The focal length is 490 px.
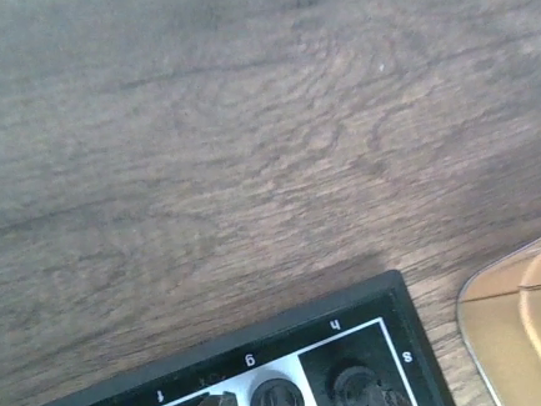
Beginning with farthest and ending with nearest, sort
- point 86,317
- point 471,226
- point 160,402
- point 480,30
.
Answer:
point 480,30
point 471,226
point 86,317
point 160,402

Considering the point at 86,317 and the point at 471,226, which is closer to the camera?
the point at 86,317

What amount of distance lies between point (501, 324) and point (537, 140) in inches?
3.93

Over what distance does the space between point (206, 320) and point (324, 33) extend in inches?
5.22

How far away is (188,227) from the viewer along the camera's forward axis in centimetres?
19.1

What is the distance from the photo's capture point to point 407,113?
0.21m

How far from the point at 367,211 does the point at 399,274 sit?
0.03 meters

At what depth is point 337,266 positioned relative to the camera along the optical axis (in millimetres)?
191

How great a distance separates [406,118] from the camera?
8.31 inches

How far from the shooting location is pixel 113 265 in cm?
18.5

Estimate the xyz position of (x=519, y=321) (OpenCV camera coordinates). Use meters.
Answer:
(0.077, 0.036, 0.143)

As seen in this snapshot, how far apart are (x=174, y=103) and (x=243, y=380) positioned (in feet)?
0.37

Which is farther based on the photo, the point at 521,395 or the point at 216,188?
the point at 216,188

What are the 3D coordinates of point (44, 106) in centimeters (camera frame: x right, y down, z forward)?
(-8.8, -3.7, 20.0)

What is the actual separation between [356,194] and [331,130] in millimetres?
29

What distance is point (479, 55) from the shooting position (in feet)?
0.73

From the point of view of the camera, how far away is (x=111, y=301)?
0.18 metres

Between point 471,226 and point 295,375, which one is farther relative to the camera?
point 471,226

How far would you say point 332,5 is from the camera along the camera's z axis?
224 mm

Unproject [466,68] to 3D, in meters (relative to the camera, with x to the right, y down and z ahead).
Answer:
(0.089, -0.061, 0.220)

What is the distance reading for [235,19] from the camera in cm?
21.8

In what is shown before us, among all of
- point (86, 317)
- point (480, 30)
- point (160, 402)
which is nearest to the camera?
point (160, 402)
